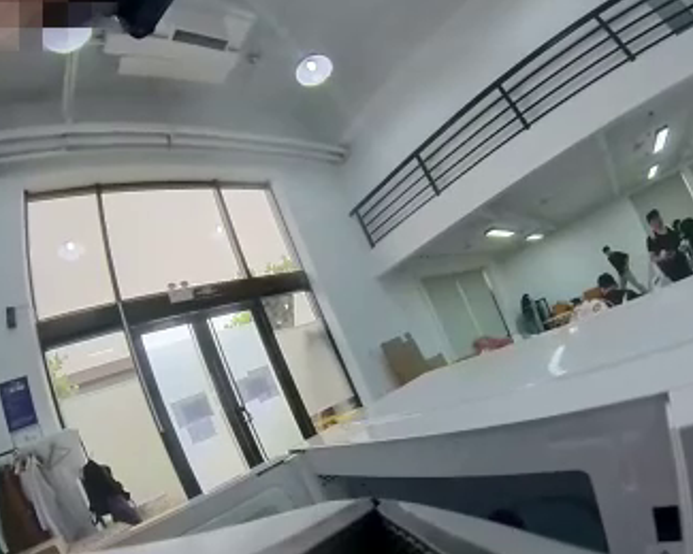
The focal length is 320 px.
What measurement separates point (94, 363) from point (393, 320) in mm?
3987

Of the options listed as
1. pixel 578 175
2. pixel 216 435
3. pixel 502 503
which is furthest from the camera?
pixel 578 175

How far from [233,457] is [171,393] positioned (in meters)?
1.002

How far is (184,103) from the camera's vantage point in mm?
4328

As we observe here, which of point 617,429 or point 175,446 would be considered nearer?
point 617,429

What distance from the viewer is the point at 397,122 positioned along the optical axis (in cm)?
499.3

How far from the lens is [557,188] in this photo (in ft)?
13.809

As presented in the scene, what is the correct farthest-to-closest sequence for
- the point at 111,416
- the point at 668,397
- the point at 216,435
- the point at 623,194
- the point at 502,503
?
the point at 623,194
the point at 216,435
the point at 111,416
the point at 502,503
the point at 668,397

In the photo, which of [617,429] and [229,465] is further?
[229,465]

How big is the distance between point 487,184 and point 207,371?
4.214 meters

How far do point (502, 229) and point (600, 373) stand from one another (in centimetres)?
568.2

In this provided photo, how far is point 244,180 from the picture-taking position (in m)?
5.062

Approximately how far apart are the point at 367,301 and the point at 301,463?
4613 millimetres

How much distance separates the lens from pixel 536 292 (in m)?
5.762

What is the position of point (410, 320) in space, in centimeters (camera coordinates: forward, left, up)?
(519.2, -104.5, -69.9)

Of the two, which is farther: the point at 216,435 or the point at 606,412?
the point at 216,435

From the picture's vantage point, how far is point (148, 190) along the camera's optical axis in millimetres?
4202

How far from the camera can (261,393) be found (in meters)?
3.779

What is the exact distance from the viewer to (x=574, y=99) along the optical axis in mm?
3162

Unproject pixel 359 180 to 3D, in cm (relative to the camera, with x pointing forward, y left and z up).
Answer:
(562.1, -20.2, 167.0)

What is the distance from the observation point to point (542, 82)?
10.908 ft

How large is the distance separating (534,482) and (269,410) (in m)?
4.040

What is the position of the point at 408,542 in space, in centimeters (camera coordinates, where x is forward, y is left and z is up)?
(7.1, -1.6, -7.4)
